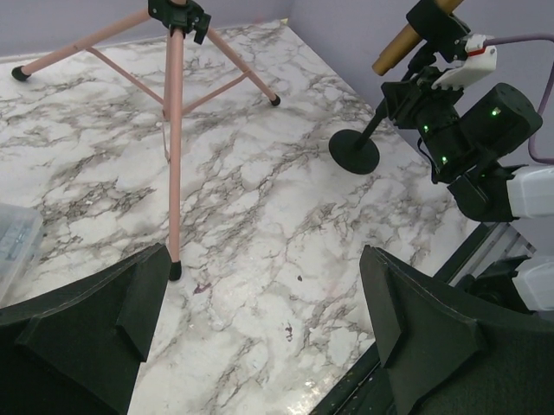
If you measured from the camera, would the spot at pixel x=402, y=276 or the spot at pixel x=279, y=130 be closer?
Options: the spot at pixel x=402, y=276 | the spot at pixel x=279, y=130
Answer: the spot at pixel x=402, y=276
Depth-wise, the spot at pixel x=165, y=284 or the black round-based mic mount at x=355, y=151: which comes first?
Options: the spot at pixel x=165, y=284 | the black round-based mic mount at x=355, y=151
Answer: the spot at pixel x=165, y=284
The spot at pixel x=25, y=55 is how far from the camera?
Options: 57.2 centimeters | 26.3 centimeters
Answer: 57.2 centimeters
From the black round-based mic mount at x=355, y=151, how far is the spot at pixel x=25, y=55?
Options: 61.4 centimeters | 94.2 centimeters | 144.4 centimeters
Answer: 61.4 centimeters
